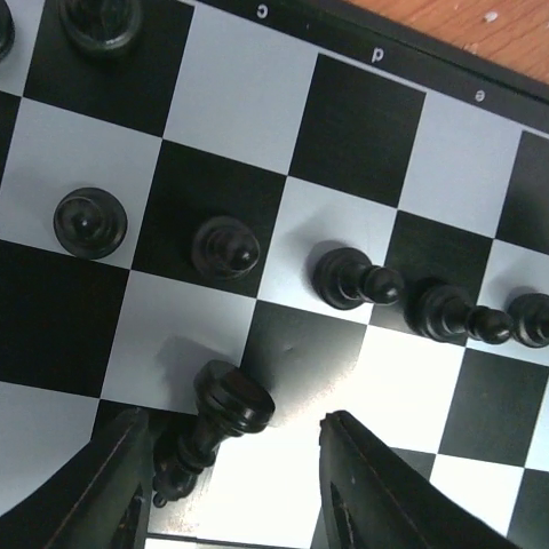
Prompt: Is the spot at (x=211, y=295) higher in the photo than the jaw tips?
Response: Yes.

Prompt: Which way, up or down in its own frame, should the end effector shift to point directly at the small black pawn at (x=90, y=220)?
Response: In the gripper's frame, pointing straight at the small black pawn at (x=90, y=220) requires the gripper to move up.

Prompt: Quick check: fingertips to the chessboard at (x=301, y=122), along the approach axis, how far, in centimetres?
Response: Projected onto the approach axis, the distance from the fingertips to the chessboard at (x=301, y=122) comes to 4.5 centimetres.

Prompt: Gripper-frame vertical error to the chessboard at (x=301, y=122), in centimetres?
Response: The up/down move of the end effector in its own frame that lines it up with the chessboard at (x=301, y=122) is 5.9 centimetres up.

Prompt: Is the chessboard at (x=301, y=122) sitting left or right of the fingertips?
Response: Measured against the claw, the chessboard at (x=301, y=122) lies right.

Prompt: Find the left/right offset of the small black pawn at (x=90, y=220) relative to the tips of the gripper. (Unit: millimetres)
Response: The side-to-side move that centers the gripper on the small black pawn at (x=90, y=220) is 27 millimetres left.

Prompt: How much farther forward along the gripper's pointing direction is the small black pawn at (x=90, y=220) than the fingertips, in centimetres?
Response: In the gripper's forward direction, the gap from the tips to the small black pawn at (x=90, y=220) measures 0.6 centimetres.

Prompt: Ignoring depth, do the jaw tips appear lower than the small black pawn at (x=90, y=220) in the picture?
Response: Yes.

